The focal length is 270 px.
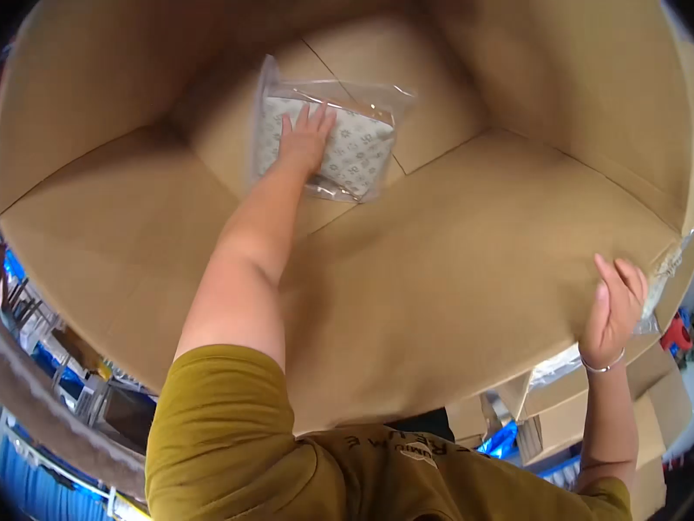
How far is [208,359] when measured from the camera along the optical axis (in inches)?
6.02

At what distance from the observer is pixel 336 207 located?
28.68 inches

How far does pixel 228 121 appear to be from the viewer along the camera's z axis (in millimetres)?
636

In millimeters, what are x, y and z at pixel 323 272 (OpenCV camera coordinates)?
(-50, 25, 554)

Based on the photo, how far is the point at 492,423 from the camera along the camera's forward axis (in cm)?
124.1

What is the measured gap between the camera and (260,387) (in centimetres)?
15.3

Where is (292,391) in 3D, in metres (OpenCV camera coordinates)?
(-0.086, 0.204, 0.375)

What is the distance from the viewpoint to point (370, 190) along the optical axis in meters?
0.719

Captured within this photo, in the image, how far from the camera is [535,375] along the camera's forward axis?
0.560 metres

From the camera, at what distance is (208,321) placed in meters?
0.184

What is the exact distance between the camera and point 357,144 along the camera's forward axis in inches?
20.69
